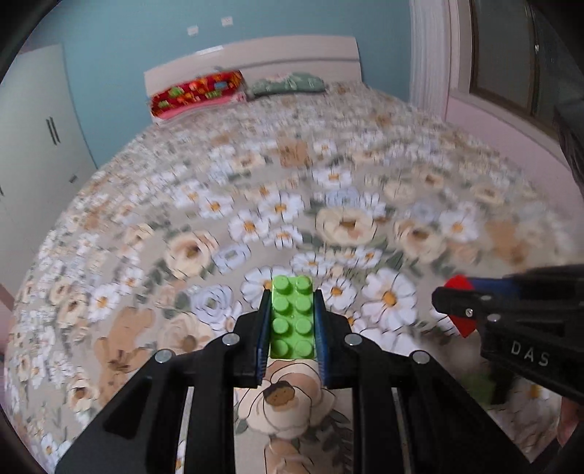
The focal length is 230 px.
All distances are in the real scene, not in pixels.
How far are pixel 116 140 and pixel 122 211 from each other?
1830mm

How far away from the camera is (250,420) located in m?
0.151

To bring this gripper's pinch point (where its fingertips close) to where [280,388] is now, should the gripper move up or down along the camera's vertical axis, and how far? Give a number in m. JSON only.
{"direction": "down", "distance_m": 0.100}

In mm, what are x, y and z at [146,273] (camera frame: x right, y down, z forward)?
(-226, 47, 286)

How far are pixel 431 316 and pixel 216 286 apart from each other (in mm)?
259

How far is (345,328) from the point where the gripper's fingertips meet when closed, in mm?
45

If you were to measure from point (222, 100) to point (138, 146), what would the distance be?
575 mm

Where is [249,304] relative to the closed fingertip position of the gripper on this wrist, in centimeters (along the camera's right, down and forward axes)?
(-5.0, 3.5, 11.0)

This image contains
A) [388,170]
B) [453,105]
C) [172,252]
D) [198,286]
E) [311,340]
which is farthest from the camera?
[453,105]

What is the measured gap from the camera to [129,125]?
139.8 centimetres

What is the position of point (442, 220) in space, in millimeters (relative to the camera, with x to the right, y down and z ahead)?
(247, -37, 312)

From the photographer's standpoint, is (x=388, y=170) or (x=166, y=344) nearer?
(x=166, y=344)

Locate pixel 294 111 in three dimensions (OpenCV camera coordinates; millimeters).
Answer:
(0, -587, 873)

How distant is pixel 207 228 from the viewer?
0.338 m

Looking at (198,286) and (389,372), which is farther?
(198,286)

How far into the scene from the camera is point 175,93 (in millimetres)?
1007

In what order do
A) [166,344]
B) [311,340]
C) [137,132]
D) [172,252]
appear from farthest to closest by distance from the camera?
[137,132]
[172,252]
[166,344]
[311,340]

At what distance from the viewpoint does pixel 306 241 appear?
302 mm

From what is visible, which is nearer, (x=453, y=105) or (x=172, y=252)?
(x=172, y=252)

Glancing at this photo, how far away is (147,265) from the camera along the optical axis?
296 mm

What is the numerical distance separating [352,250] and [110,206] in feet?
2.116

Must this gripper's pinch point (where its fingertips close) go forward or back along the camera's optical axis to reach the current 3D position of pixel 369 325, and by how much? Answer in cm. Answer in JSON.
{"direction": "forward", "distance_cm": 8.4}

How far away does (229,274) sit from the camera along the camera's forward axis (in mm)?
272

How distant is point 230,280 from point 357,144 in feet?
1.583

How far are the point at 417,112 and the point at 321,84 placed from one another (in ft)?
2.337

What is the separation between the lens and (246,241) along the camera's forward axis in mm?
310

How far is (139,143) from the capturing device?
980 mm
